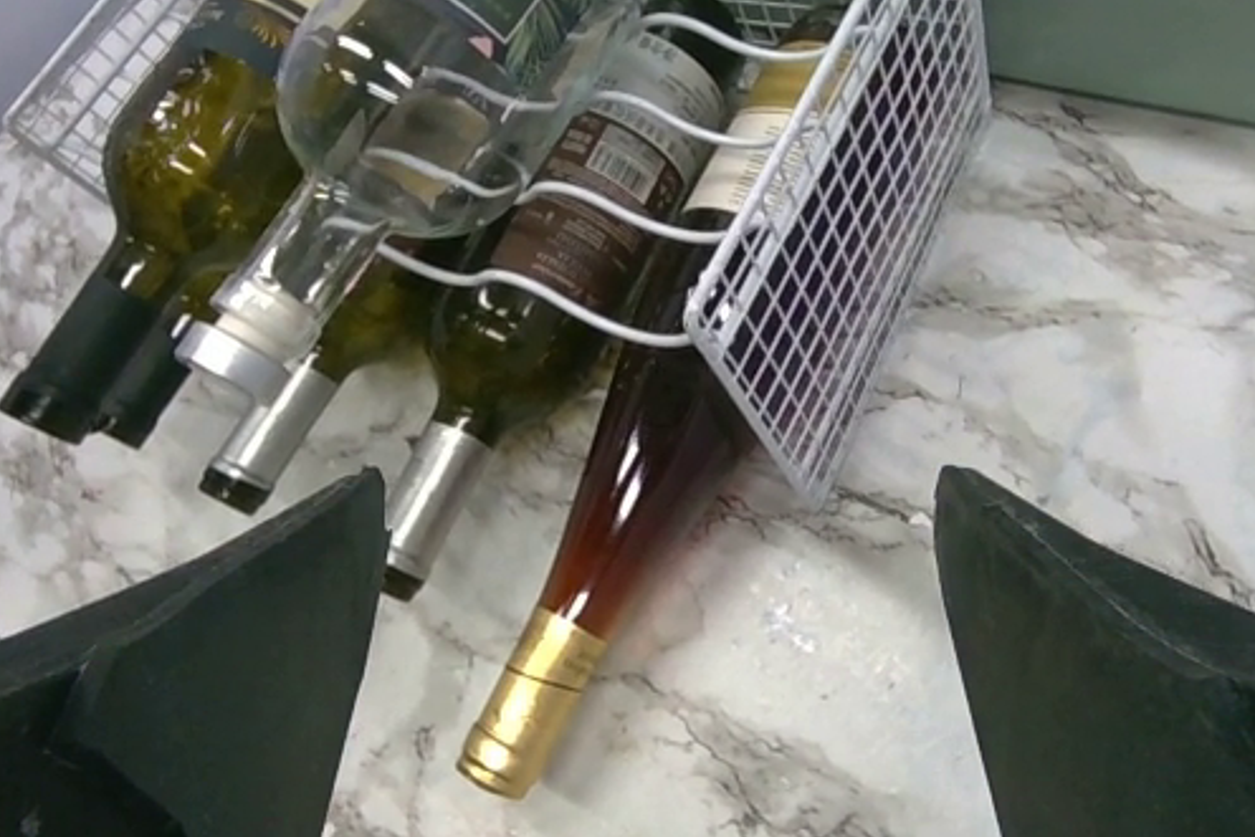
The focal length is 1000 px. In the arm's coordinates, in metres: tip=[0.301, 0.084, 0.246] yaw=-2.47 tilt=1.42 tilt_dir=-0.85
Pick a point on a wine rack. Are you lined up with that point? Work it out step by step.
Wine rack: at (853, 231)
Going straight down, the gripper lands at: (882, 758)
Gap right in the image ≈ 0.018 m (measured parallel to the ground, though from here the point appears left of the landing spot)
Gap up in the image ≈ 0.161 m
Image right, in the arm's axes = (cos(yaw), sin(yaw)) = (cos(-2.47), sin(-2.47)) = (-0.783, -0.622)
Image up, in the arm's axes = (-sin(yaw), cos(yaw)) = (0.622, -0.783)
Move = gap right * image right + gap up * image up = 0.018 * (-0.783, -0.622) + 0.161 * (0.622, -0.783) = (0.086, -0.137) m
New position = tip + move = (0.301, 0.084) + (0.086, -0.137) = (0.387, -0.053) m
Length of the move = sqrt(0.086^2 + (-0.137)^2) = 0.162 m
Lined up (within 0.02 m)? 0.162 >= 0.02, so no
